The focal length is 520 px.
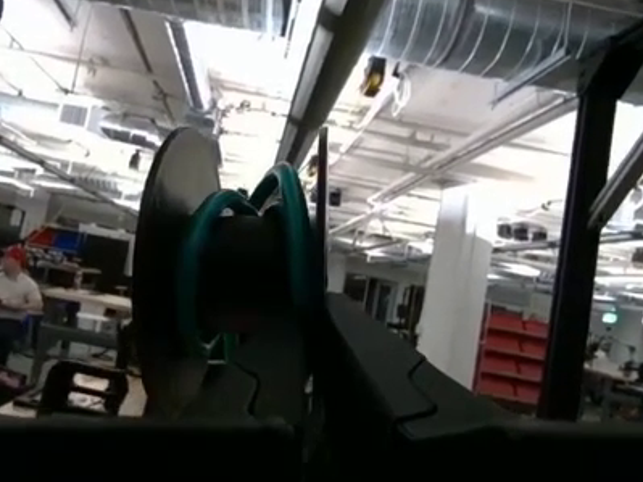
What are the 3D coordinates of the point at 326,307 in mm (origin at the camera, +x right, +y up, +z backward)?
(1, -12, -98)

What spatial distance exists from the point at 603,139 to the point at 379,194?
196.05 inches

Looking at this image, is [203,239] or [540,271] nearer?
[203,239]

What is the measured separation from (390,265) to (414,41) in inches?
134.66

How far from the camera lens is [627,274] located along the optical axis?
5808mm

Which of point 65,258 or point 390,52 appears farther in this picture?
point 65,258

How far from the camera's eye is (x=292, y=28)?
105.92 inches

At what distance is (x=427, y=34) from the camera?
8.703 feet

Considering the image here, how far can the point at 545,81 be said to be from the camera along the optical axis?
9.484 ft

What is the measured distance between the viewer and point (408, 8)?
101.30 inches

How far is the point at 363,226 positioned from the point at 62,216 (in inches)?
130.39

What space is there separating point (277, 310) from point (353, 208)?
568.6cm

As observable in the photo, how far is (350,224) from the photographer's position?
5.802 m

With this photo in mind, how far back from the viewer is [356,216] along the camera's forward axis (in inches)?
227.35

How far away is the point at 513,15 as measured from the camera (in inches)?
102.81

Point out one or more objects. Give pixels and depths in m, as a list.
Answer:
- coil (224,257): 0.119 m

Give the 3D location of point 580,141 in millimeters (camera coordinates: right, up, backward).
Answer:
(337, 131, -720)
